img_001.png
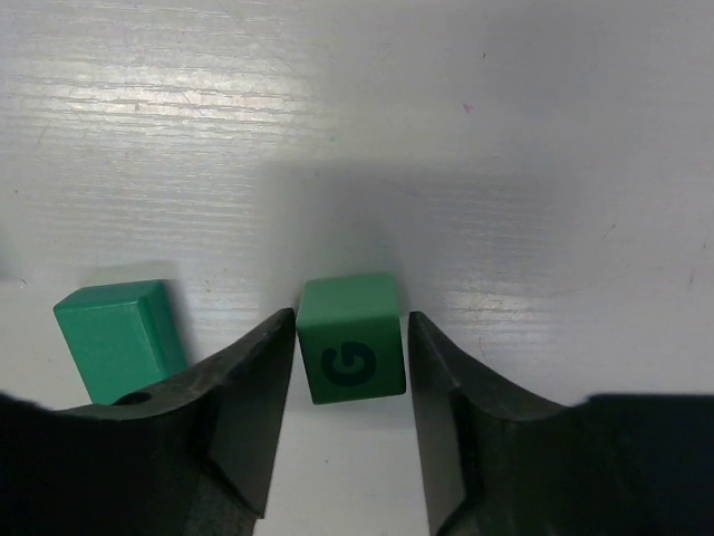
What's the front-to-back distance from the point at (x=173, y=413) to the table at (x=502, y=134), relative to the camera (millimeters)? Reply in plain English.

It's 72 millimetres deeper.

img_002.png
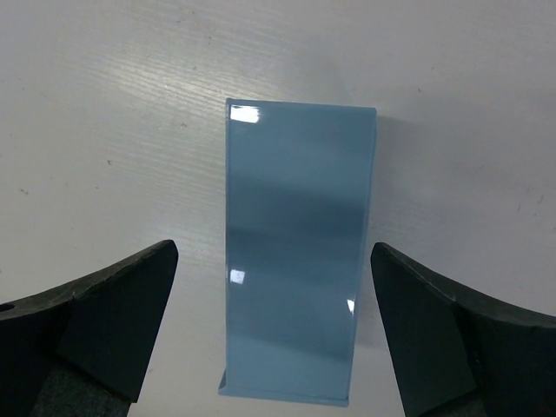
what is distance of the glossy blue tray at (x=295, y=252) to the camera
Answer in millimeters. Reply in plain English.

About 174 millimetres from the camera.

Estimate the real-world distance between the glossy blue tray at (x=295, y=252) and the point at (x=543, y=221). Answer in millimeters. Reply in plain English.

Looks like 179 millimetres.

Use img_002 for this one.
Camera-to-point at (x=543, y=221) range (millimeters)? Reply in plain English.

About 228 millimetres from the camera.

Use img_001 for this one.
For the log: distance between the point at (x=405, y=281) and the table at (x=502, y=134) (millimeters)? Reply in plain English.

Just about 57 millimetres.

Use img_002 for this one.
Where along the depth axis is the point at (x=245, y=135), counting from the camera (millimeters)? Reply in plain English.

I'd estimate 162 millimetres.

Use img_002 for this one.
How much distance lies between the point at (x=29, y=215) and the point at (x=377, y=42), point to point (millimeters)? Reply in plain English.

Around 284 millimetres, point to point.

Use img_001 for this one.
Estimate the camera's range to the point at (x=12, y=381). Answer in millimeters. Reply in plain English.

160 millimetres or so.

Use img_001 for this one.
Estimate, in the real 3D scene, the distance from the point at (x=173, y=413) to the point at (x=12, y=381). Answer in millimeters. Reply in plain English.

I'd say 143 millimetres.

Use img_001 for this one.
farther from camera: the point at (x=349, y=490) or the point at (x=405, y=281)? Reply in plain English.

The point at (x=349, y=490) is the more distant one.

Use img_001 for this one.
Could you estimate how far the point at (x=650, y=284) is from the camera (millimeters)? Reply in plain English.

It's about 157 millimetres away.

